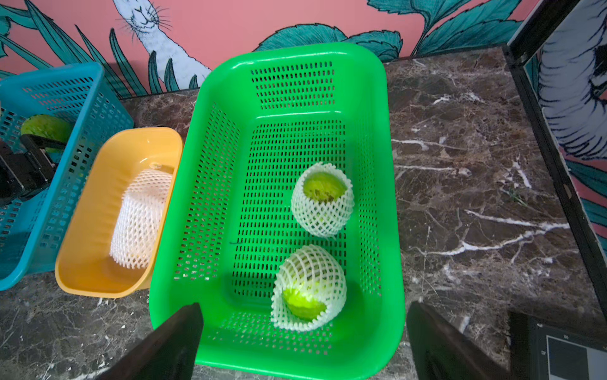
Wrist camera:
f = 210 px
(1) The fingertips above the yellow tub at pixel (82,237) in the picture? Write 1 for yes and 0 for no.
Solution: 0.
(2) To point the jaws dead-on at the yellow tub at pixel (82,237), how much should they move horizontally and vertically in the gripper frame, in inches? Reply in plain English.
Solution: In the gripper frame, pointing the fingers straight at the yellow tub at pixel (82,237) calls for a shift of 13.6 inches to the left and 4.5 inches down.
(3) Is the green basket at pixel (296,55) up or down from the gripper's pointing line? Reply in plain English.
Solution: In the tool frame, the vertical direction toward the green basket at pixel (296,55) is up.
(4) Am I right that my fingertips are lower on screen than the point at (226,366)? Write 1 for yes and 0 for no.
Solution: 0.
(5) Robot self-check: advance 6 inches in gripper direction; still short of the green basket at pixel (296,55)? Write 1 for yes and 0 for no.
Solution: 1
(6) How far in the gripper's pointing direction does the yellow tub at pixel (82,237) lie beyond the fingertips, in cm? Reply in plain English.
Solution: The forward offset of the yellow tub at pixel (82,237) from the gripper's fingertips along the tool axis is 20.5 centimetres.
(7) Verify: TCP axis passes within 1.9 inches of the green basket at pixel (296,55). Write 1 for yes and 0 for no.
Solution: 0
